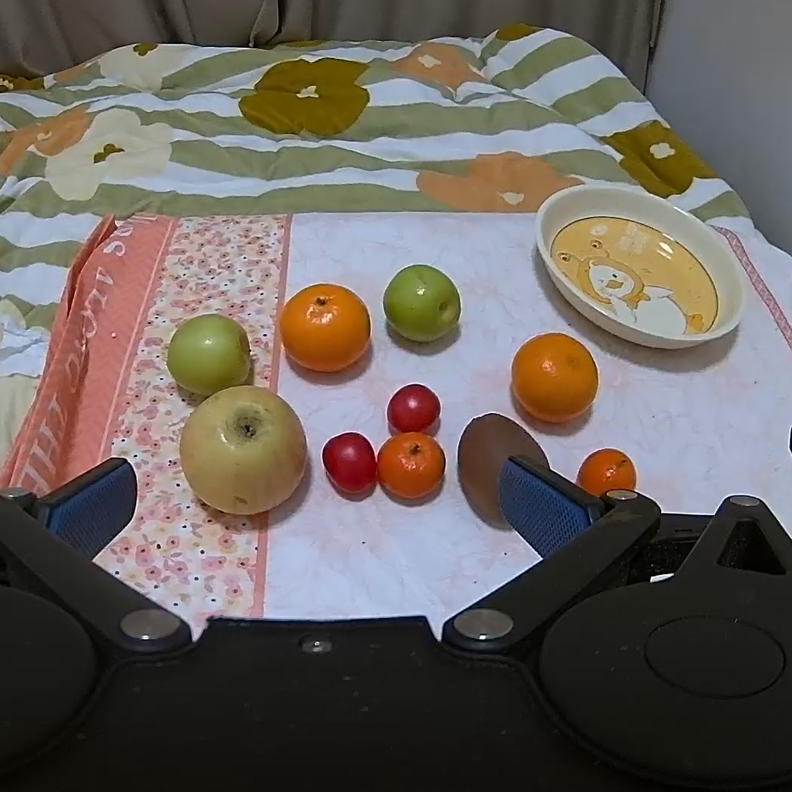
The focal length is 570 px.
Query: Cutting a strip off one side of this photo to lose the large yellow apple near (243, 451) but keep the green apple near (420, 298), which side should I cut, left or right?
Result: left
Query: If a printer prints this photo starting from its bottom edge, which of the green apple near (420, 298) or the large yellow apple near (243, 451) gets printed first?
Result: the large yellow apple
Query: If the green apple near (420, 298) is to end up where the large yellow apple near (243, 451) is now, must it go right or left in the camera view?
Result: left
